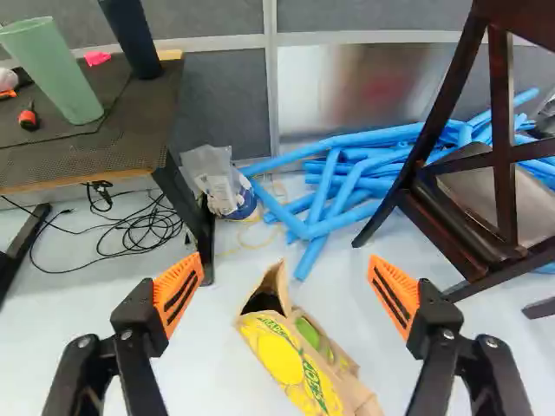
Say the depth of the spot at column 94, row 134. 39.4 centimeters
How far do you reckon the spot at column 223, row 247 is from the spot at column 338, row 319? 57.8 centimeters
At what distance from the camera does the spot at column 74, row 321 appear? 75.8 centimeters
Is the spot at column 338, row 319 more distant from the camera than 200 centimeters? nope
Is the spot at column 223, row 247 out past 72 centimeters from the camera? yep
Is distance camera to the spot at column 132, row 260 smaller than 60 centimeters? nope
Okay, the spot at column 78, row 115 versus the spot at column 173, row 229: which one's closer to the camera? the spot at column 78, row 115
